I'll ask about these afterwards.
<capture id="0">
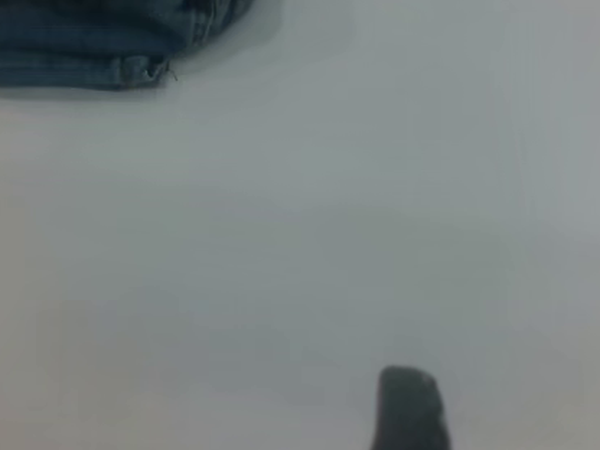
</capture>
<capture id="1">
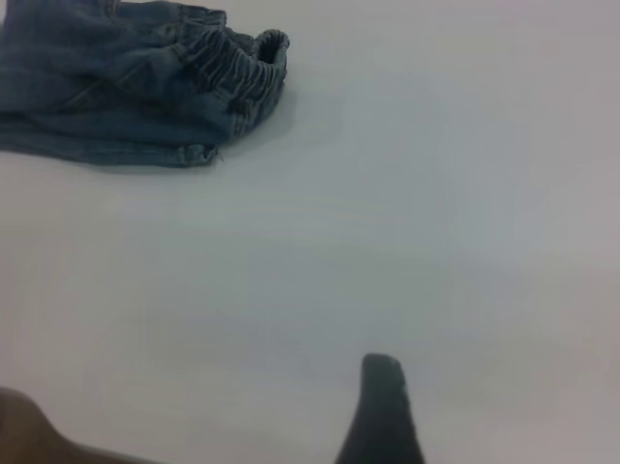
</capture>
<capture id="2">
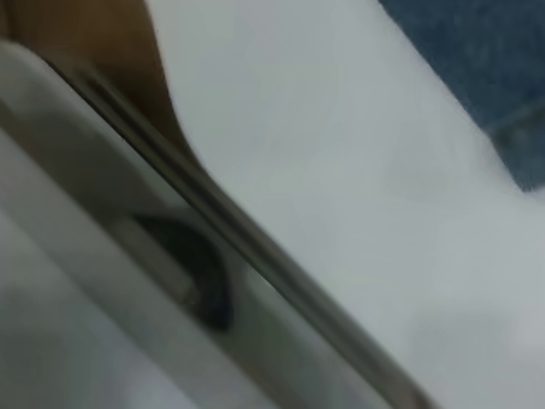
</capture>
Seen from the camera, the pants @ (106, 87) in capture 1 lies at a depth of 500 millimeters.
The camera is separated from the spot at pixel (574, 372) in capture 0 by 427 millimeters.
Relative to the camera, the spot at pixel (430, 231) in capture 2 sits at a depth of 260 millimeters.
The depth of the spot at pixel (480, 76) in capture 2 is 252 millimeters.
